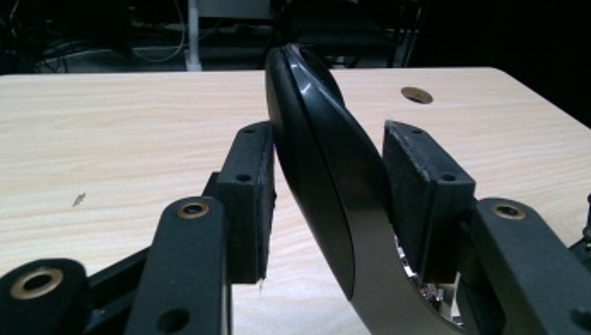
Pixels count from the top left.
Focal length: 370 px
Question: State how much farther from the camera pixel (x=74, y=36) is than pixel (x=390, y=318). I need it in cm.
Answer: Depth difference is 151.6 centimetres.

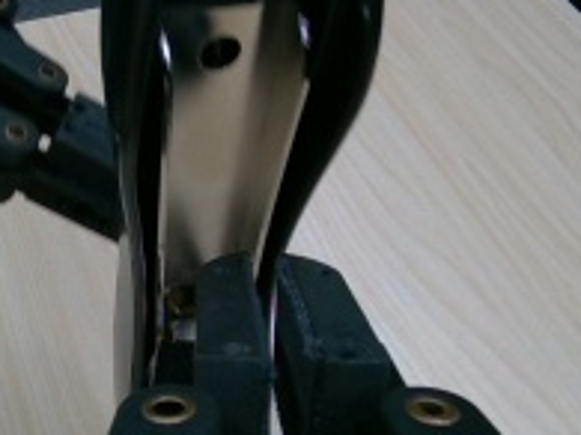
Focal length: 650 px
Question: State how much farther from the camera pixel (x=463, y=302) is than pixel (x=186, y=227). I need it in cm.
Answer: Depth difference is 26.4 centimetres.

